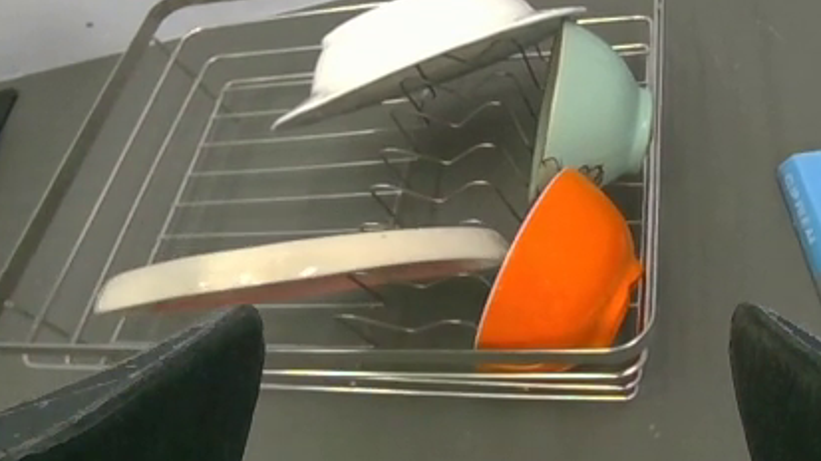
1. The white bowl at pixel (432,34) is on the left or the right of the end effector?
left
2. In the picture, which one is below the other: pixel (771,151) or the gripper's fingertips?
the gripper's fingertips
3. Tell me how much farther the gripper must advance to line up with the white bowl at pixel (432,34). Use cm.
26.2
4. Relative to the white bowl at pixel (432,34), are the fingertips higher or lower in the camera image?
lower
